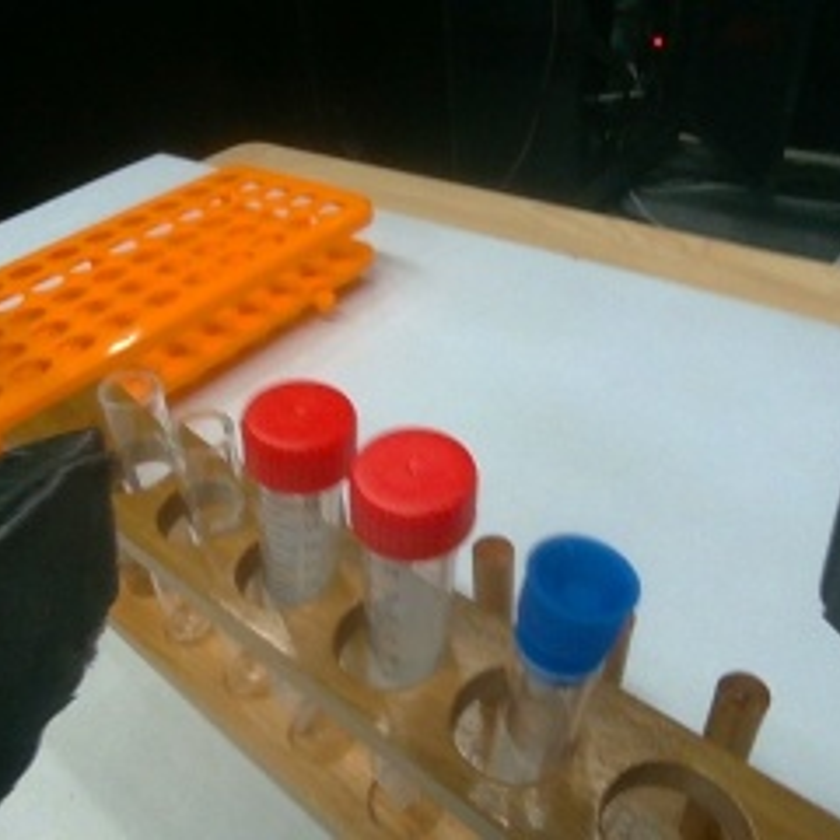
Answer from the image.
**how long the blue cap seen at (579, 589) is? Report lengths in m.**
0.020 meters

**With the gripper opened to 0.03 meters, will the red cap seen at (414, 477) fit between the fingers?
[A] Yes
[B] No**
[A] Yes

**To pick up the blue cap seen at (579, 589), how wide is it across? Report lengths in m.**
0.013 meters

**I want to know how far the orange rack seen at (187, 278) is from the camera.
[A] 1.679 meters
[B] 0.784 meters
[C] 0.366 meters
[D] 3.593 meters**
[C] 0.366 meters

